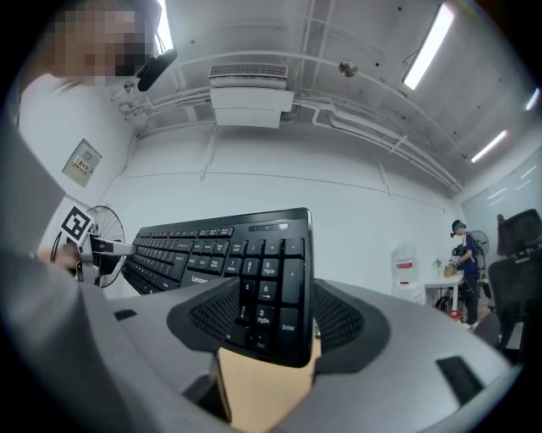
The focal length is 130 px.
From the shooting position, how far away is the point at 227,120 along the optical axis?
1398 mm

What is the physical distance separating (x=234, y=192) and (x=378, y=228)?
1.716 metres

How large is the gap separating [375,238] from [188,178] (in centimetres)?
228.5

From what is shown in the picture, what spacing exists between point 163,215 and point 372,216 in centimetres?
240.7

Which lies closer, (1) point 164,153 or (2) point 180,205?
(2) point 180,205

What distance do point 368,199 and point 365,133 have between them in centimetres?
87.5

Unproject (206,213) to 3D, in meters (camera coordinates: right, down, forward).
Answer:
(-0.662, -0.028, 1.204)

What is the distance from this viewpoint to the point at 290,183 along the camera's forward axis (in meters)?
1.386

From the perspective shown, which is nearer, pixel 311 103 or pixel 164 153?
pixel 311 103

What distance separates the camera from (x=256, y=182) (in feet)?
4.494

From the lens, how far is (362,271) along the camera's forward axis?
1078 millimetres

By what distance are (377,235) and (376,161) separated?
1313mm

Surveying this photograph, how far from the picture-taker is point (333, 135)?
1.803 metres

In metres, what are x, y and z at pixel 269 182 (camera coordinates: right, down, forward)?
(-0.026, -0.375, 1.377)

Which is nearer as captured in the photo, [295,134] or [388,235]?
[388,235]

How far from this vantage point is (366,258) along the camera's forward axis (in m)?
1.128

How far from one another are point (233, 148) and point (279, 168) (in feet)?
2.295

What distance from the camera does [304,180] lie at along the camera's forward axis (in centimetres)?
141.7

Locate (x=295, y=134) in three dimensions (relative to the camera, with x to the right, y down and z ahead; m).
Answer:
(0.347, -1.246, 1.727)

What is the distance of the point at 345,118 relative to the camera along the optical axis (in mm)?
1179

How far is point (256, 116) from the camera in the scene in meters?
1.356
